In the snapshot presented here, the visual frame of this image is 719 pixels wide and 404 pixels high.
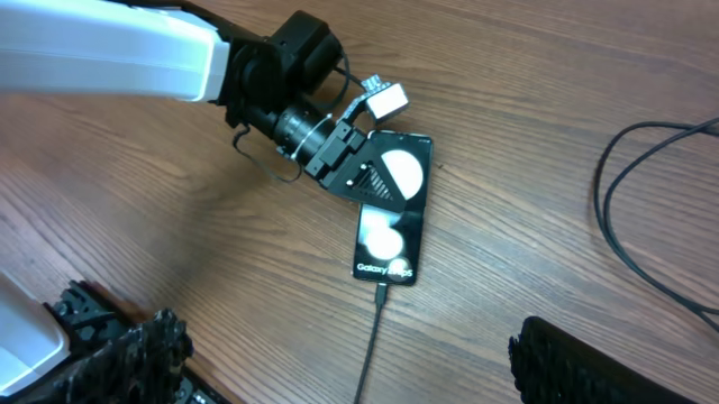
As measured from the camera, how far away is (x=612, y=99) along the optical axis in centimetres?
41.6

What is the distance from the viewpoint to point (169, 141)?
1.796 ft

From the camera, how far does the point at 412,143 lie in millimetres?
426

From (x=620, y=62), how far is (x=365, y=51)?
31.4 cm

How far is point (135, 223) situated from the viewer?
0.520 m

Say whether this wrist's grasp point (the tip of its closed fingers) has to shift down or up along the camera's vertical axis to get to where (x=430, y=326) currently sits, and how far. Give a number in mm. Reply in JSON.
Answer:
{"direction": "down", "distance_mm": 102}

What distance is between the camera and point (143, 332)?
0.079 meters

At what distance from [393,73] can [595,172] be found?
27.2 centimetres

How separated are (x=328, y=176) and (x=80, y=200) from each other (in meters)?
0.446

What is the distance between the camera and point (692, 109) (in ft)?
1.292

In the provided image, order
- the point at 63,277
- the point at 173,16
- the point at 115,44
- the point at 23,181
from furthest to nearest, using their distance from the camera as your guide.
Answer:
the point at 23,181 > the point at 63,277 > the point at 173,16 > the point at 115,44

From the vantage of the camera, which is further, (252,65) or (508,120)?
(508,120)

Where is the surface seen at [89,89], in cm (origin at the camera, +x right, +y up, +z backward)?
(-16.5, 6.9, -22.3)

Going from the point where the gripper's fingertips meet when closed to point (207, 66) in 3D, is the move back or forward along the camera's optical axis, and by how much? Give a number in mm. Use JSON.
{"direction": "forward", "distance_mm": 178}

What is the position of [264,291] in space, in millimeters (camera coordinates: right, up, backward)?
(-113, -112, -449)

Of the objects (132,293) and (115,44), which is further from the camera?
(132,293)

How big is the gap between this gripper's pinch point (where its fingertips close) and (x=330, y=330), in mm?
345

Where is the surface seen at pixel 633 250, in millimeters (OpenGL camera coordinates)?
(284, -52, -370)

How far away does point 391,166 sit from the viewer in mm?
418

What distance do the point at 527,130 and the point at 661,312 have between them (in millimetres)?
227

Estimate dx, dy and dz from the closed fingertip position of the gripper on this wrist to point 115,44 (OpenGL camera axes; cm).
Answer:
(-14.8, 13.1, -12.7)

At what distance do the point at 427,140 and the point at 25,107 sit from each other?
71.5cm

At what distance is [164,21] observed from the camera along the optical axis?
0.815 ft

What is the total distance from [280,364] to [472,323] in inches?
8.75

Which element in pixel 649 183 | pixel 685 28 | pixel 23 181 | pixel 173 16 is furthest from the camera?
pixel 23 181

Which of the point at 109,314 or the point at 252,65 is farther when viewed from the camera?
the point at 109,314

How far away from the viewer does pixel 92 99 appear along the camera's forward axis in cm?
61.0
